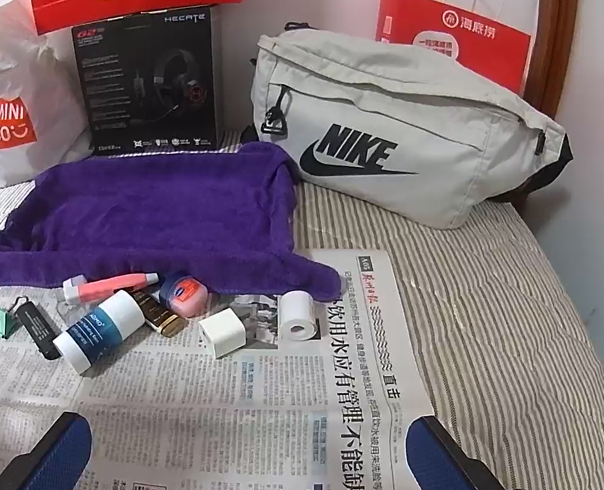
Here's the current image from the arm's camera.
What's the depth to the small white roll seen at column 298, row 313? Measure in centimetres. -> Around 28.6 cm
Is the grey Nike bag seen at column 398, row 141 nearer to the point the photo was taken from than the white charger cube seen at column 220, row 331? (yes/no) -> No
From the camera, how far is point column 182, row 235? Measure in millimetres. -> Around 385 mm
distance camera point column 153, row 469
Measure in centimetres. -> Around 19.4 cm
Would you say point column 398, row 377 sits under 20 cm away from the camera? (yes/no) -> No
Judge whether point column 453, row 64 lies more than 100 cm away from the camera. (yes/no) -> No
